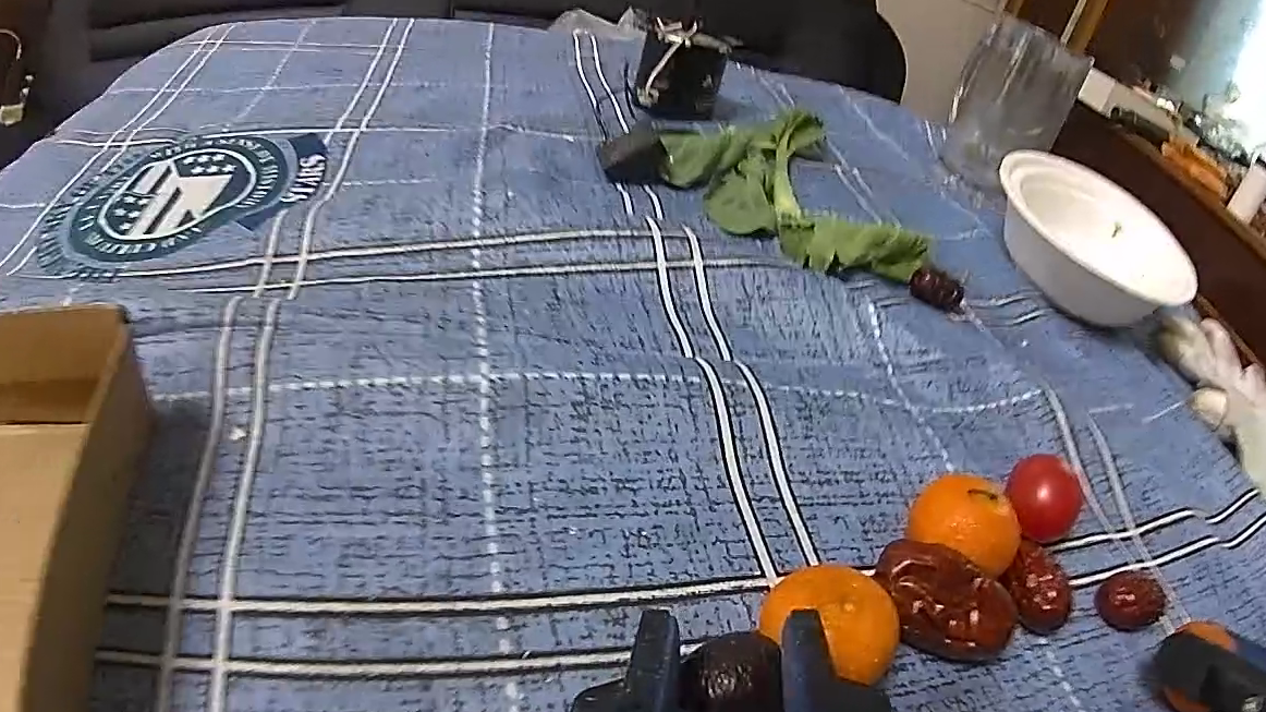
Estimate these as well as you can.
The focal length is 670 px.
Input: what depth is the dark round fruit located at (1130, 599) at
A rough figure will do. Answer in a sentence.
Output: From the viewpoint of this photo, the dark round fruit located at (1130, 599) is 196 millimetres away.
Input: How wide do my fingers need to spread to hold the dark wrinkled fruit located at (954, 614)? A rough figure will do. Answer in a sentence.
Output: Measured across, the dark wrinkled fruit located at (954, 614) comes to 27 millimetres.
Input: What depth does the camera see the dark wrinkled fruit located at (954, 614) at? A rough figure will do. Answer in a sentence.
Output: Along the camera's viewing axis, the dark wrinkled fruit located at (954, 614) is 164 millimetres out.
